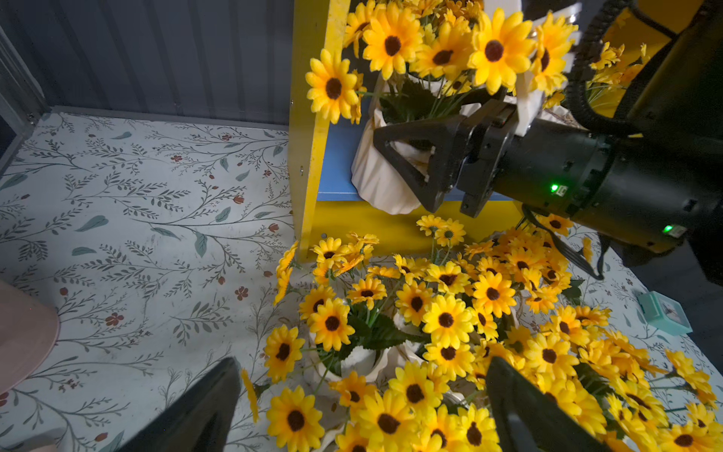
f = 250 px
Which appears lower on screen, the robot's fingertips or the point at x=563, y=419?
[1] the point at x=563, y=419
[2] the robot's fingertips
[1] the point at x=563, y=419
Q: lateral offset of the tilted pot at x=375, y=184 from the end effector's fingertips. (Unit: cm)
right: 1.5 cm
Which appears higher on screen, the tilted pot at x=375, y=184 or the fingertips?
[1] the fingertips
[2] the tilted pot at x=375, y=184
[2] the tilted pot at x=375, y=184
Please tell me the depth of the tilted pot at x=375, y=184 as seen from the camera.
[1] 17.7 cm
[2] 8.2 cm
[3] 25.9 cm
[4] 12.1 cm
[3] 25.9 cm
